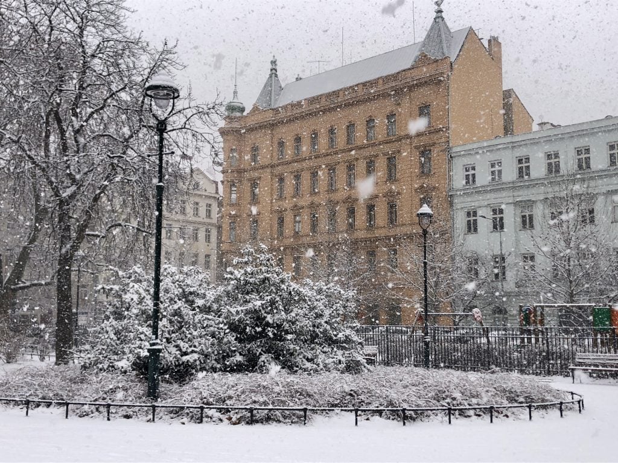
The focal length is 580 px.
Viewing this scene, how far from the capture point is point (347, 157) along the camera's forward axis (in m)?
52.2

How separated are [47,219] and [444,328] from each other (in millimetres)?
16558

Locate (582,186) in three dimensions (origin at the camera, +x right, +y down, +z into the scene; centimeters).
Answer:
(1757, -289, 3759)

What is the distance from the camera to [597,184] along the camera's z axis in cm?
3806

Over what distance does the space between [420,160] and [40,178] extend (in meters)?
34.5

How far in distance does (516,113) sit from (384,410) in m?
51.6

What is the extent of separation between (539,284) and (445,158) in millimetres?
13134

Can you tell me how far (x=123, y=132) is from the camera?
1861 centimetres

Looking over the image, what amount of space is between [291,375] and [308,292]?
2800 mm

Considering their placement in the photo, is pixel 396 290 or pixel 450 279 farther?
pixel 396 290

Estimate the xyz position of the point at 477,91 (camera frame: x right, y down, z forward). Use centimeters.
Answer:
(1443, -1200, 5016)

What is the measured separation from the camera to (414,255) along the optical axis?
42.1m

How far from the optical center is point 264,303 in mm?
13359

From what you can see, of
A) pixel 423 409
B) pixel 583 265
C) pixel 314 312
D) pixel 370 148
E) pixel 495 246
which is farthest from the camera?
pixel 370 148

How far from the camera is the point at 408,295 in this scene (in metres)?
45.2

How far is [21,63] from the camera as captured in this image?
627 inches

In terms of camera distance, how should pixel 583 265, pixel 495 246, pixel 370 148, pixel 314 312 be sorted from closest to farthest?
pixel 314 312, pixel 583 265, pixel 495 246, pixel 370 148

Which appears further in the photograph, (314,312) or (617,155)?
(617,155)

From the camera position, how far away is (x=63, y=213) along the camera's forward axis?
17406 millimetres

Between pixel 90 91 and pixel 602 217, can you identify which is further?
pixel 602 217

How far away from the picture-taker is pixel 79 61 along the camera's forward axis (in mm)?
17156

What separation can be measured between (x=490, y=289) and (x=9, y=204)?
30920 mm

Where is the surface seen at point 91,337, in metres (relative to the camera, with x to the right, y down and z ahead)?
(-6.19, 3.01, 16.62)
